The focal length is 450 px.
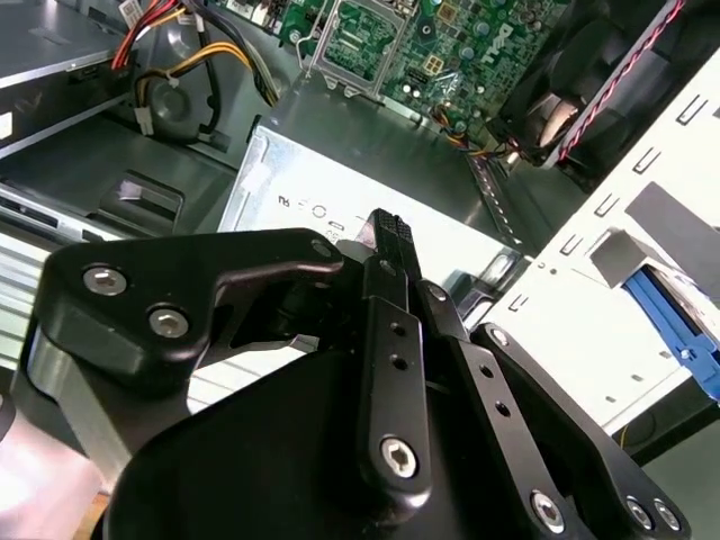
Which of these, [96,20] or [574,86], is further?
[96,20]

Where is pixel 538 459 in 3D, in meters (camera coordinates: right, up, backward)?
(0.031, -0.033, -0.075)

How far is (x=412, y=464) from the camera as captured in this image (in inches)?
2.53

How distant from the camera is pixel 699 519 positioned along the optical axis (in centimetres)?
161.0

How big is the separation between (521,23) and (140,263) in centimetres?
29.8

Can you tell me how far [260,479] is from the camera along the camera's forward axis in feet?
0.198

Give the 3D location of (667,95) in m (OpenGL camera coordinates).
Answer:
(0.117, 0.066, -0.167)

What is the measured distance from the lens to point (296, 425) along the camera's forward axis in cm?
7.1

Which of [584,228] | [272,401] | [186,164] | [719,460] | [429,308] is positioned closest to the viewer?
[272,401]

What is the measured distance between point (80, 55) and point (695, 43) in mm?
296

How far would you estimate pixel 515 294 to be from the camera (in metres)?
0.215

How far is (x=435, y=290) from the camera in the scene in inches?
5.07

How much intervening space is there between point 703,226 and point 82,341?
354mm

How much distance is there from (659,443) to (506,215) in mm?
2005

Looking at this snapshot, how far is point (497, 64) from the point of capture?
0.300m

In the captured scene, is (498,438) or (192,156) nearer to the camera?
(498,438)

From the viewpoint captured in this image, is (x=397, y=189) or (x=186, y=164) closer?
(x=397, y=189)

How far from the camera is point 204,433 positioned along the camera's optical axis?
63 mm

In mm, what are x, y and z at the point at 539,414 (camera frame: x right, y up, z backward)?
(42, -34, -102)

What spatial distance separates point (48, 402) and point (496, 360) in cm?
9.6

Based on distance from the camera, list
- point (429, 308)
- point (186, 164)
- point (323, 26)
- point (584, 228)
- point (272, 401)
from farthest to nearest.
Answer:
point (186, 164) → point (323, 26) → point (584, 228) → point (429, 308) → point (272, 401)

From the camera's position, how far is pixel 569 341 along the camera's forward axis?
458 millimetres

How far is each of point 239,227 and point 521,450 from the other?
175mm
